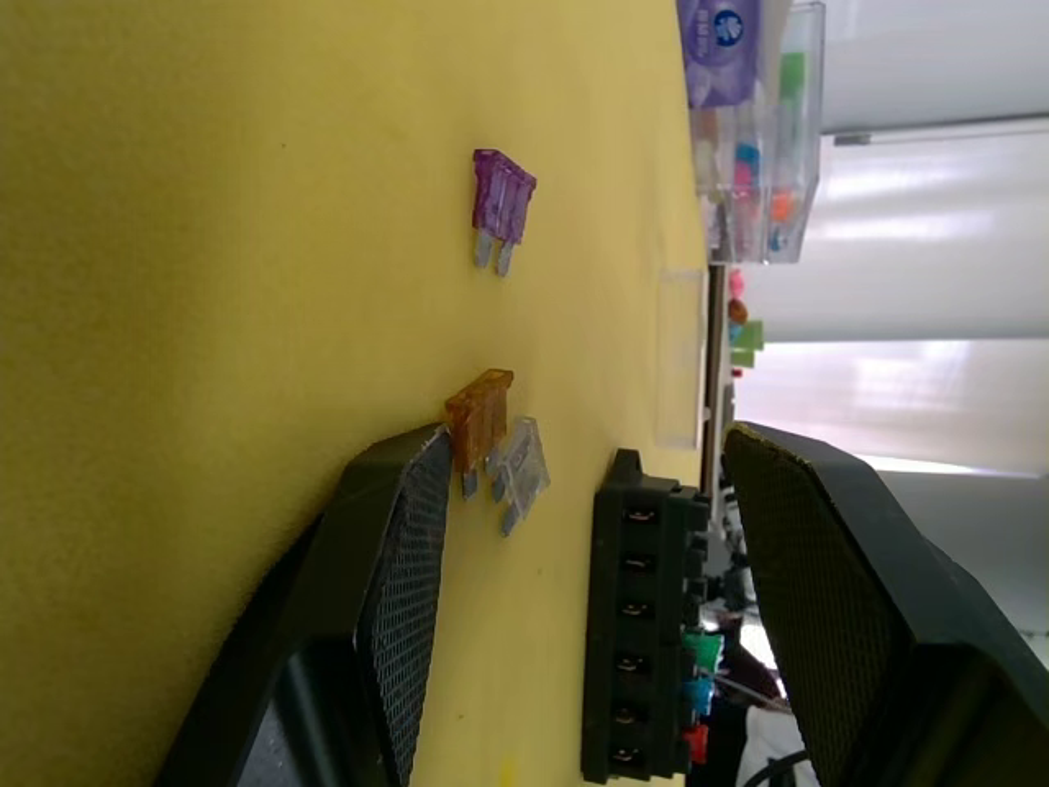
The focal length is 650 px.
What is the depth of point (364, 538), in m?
0.061
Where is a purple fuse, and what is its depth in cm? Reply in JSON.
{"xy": [504, 184], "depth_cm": 11.4}
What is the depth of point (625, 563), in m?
0.202
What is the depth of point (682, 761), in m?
0.203
